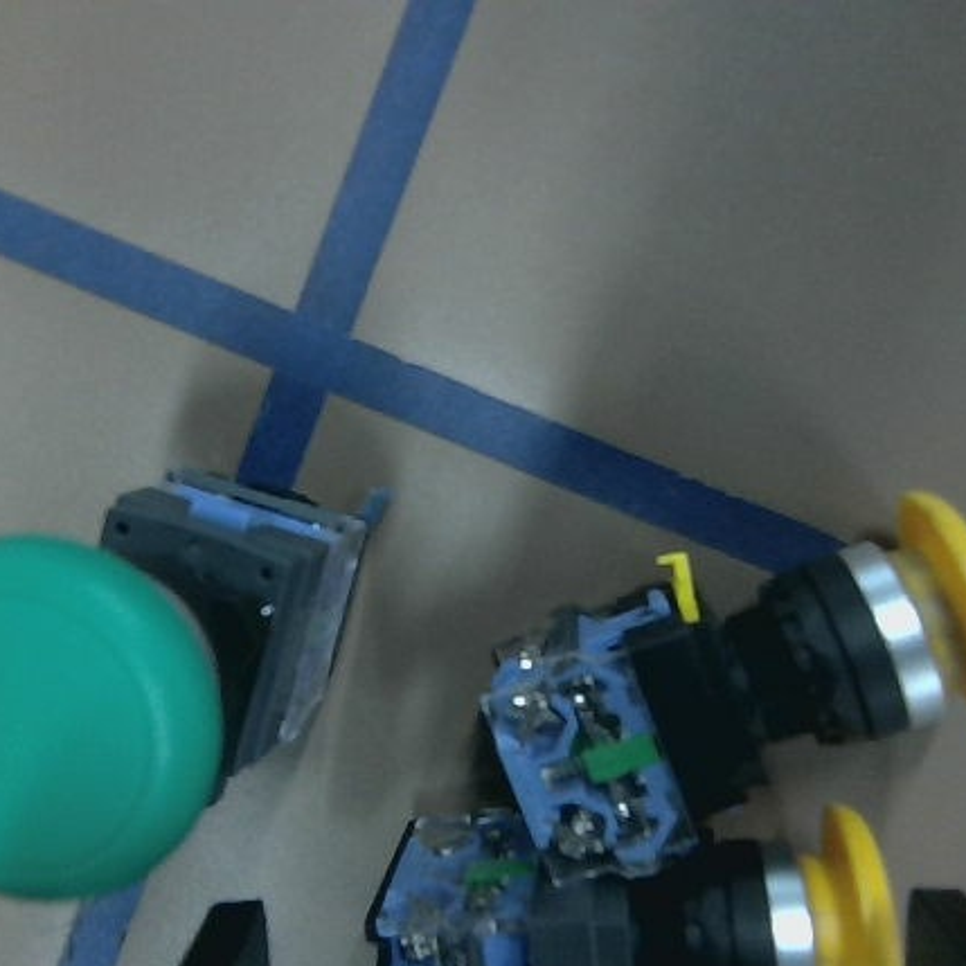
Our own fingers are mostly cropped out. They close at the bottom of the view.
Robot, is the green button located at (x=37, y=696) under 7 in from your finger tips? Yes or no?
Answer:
Yes.
